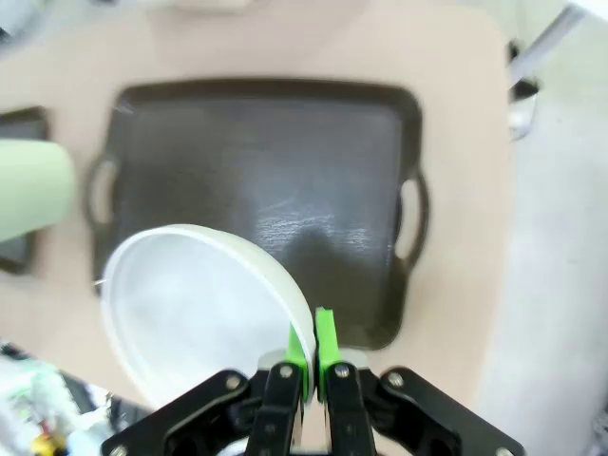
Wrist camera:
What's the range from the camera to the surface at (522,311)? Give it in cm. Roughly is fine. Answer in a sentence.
The camera sees the surface at (522,311) at a depth of 117 centimeters.
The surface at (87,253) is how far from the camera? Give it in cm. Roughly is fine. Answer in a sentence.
The camera is separated from the surface at (87,253) by 43 centimeters.
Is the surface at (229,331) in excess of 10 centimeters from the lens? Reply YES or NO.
YES
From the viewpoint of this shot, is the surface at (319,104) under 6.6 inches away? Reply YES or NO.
NO
